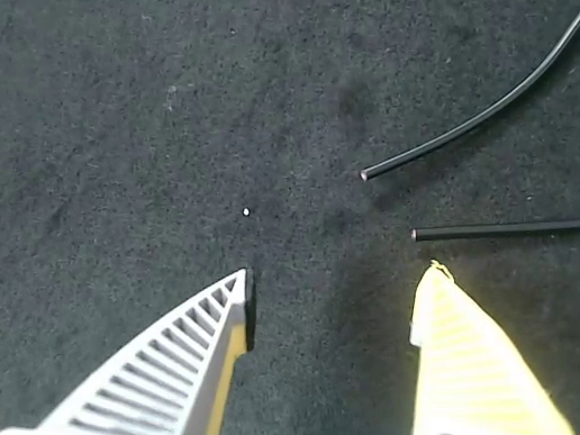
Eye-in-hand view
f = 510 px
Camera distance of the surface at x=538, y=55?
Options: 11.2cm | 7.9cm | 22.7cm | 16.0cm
16.0cm
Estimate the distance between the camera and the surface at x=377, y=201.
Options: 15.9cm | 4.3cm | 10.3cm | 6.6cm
15.9cm
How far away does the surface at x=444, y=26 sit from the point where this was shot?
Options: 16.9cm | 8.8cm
16.9cm
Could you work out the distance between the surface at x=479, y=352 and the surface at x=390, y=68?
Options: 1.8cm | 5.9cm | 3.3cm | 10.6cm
10.6cm
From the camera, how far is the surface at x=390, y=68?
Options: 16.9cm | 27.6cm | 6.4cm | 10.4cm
16.9cm
